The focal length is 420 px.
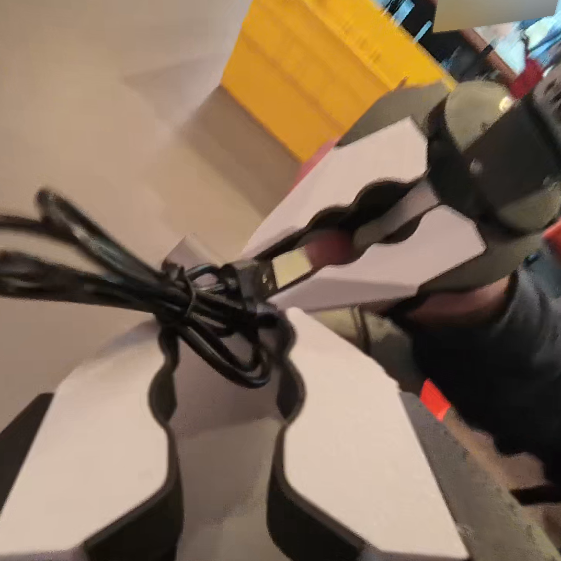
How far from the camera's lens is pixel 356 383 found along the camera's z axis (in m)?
0.095

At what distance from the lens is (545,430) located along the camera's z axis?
34.4cm

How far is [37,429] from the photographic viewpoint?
73mm

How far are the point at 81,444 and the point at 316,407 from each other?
4.7cm

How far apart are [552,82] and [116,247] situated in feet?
0.669

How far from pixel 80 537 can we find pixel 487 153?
0.694ft

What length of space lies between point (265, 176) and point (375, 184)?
226mm

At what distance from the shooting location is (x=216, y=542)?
0.175 m

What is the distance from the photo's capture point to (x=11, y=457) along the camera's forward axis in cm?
6.7

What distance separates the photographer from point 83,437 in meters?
0.073

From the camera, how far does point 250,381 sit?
5.05 inches

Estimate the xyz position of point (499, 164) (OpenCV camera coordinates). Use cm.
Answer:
(9.2, -4.6, 20.7)

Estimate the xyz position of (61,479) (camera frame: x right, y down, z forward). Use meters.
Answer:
(-0.038, 0.035, 0.064)

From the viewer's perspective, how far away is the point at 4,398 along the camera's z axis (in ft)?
0.520

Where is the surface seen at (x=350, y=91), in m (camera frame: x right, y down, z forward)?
(0.054, -0.150, 0.395)

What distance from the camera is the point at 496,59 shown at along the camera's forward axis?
1603 mm

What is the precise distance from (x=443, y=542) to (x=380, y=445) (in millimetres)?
20
